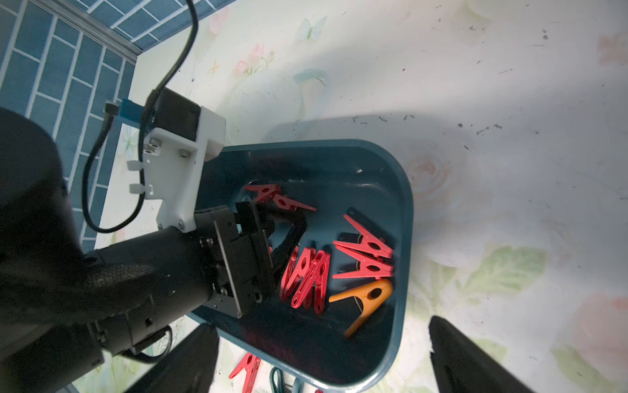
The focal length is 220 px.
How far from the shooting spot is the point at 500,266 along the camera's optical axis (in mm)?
167

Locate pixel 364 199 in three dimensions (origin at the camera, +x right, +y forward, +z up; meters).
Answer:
(0.047, 0.221, 0.004)

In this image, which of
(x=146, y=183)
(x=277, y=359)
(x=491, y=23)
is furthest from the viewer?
(x=491, y=23)

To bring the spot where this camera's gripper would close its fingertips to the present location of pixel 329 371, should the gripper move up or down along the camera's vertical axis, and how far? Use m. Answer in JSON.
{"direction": "down", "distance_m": 0.061}

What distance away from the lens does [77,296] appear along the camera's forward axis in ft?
0.280

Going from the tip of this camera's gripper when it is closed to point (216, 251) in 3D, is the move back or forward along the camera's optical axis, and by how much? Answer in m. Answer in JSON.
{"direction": "forward", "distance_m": 0.042}

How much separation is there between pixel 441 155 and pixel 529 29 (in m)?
0.115

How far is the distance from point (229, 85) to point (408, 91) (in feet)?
0.948

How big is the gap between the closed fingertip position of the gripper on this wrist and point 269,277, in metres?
0.065

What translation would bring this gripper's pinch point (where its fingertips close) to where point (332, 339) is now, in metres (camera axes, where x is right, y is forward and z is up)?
(0.014, 0.104, -0.063)

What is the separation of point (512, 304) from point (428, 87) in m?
0.184

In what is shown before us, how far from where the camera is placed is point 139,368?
352 millimetres

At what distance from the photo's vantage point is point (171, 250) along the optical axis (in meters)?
0.130

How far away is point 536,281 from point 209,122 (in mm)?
256

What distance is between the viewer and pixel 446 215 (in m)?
0.188

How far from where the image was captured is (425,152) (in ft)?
0.672

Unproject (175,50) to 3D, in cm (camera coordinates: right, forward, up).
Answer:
(-30.4, 47.1, 30.6)

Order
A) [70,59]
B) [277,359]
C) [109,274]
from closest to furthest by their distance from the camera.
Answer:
[109,274]
[277,359]
[70,59]

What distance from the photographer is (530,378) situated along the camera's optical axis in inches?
5.87

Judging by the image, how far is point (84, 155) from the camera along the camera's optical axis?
20.58 inches

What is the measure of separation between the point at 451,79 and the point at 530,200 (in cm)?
11.8

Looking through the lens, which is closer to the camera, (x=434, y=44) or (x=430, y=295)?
(x=430, y=295)

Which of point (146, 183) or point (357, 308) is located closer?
point (146, 183)

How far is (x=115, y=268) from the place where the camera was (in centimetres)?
9.9

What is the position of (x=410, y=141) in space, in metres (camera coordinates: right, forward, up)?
(0.090, 0.213, 0.056)

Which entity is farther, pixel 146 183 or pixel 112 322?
pixel 146 183

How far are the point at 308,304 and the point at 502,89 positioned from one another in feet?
0.821
